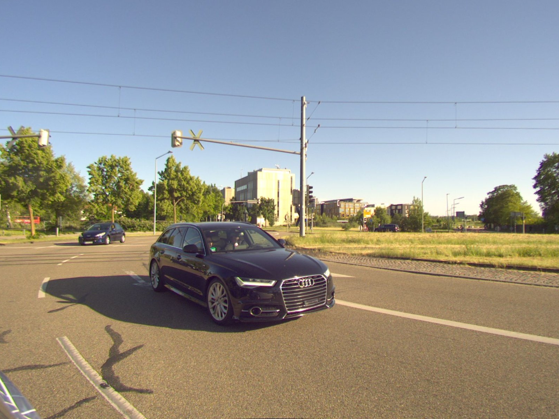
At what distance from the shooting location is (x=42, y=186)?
2936 cm

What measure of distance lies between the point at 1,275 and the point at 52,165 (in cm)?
2230

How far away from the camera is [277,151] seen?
67.6 ft

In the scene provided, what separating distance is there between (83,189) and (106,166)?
6.82 metres

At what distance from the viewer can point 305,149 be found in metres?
20.9

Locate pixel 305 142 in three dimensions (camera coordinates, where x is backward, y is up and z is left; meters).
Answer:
(-20.98, 3.94, -1.56)

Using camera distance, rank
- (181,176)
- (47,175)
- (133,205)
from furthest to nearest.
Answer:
(181,176), (133,205), (47,175)

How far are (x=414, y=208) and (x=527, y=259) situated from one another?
218 feet

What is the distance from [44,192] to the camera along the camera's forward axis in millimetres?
29291

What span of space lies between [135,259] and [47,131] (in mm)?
10095

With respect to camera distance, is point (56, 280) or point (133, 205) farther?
point (133, 205)

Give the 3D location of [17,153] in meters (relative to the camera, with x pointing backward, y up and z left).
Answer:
(-29.78, 4.70, 22.51)

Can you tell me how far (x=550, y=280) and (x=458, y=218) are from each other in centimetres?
6861

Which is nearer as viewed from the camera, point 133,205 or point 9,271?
point 9,271

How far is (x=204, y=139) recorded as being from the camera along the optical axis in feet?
65.0

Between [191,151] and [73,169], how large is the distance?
108 feet

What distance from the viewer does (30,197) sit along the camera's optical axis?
29775 millimetres

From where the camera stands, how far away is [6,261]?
14.0 m

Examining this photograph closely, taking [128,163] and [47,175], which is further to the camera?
[128,163]

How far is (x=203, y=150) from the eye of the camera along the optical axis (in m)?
20.0

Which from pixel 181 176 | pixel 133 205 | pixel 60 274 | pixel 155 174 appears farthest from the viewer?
pixel 181 176

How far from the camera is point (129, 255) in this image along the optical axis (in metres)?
15.7

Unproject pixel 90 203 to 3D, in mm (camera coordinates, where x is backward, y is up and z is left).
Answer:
(-37776, 655, 20572)
